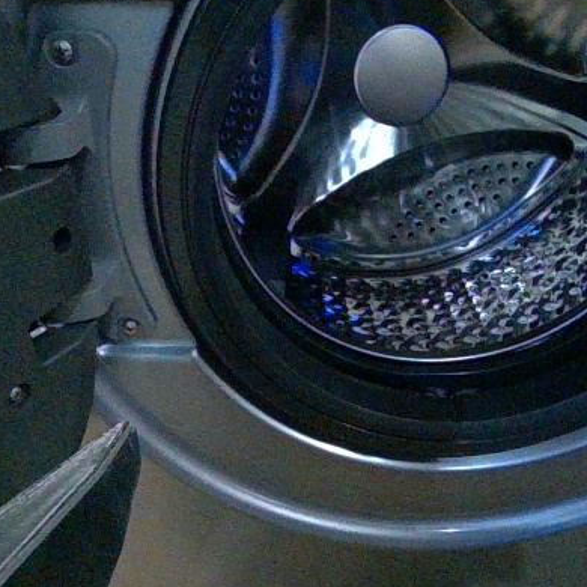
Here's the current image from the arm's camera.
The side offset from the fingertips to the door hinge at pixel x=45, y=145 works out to 133 mm left.
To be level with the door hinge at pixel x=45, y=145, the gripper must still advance 195 mm.
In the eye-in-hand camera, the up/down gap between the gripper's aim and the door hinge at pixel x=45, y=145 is 7 mm up.
